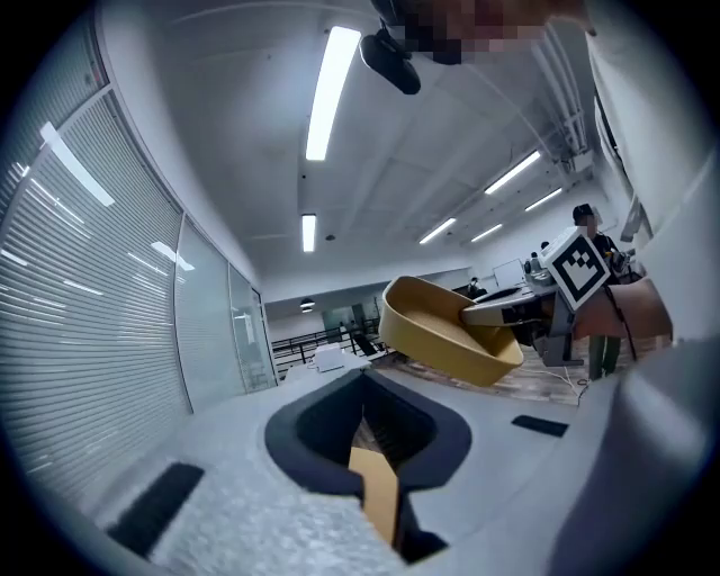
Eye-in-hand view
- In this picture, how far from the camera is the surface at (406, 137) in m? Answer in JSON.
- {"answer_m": 2.20}
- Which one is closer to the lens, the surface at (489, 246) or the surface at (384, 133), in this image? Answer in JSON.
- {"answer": "surface at (384, 133)"}
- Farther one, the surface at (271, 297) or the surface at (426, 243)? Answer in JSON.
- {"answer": "surface at (426, 243)"}
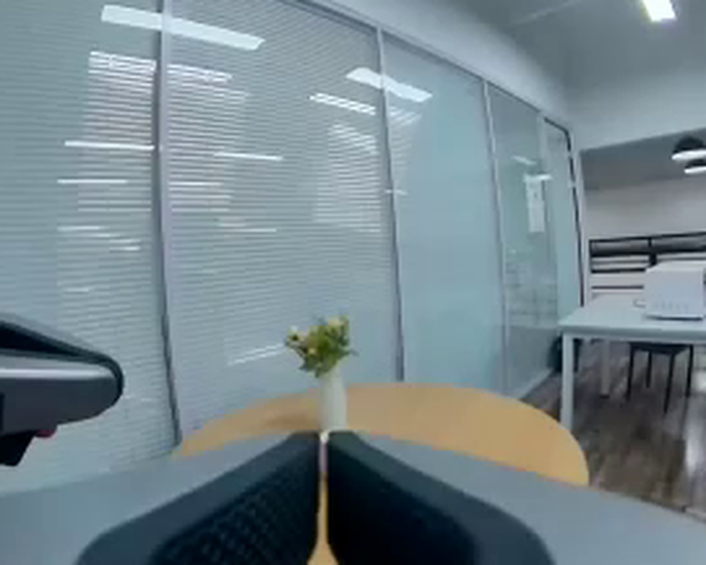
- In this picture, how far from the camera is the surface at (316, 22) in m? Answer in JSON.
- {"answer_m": 1.54}
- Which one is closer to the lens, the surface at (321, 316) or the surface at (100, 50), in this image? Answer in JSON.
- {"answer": "surface at (100, 50)"}
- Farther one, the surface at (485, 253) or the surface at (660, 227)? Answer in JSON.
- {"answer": "surface at (660, 227)"}
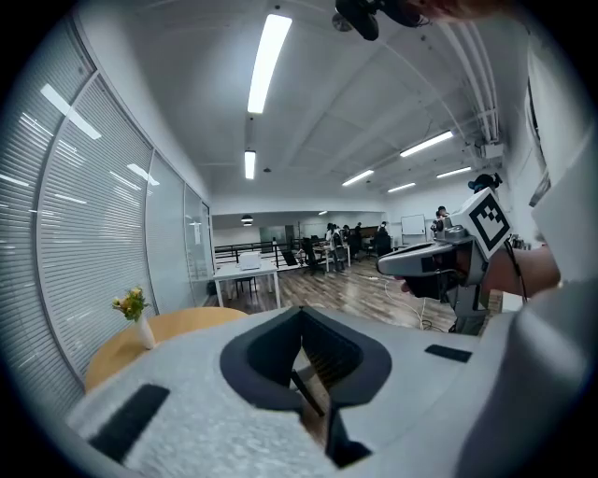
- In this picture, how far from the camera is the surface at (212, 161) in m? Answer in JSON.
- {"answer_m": 3.20}
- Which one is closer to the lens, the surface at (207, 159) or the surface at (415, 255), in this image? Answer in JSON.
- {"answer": "surface at (415, 255)"}
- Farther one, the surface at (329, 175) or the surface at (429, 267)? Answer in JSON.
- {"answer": "surface at (329, 175)"}
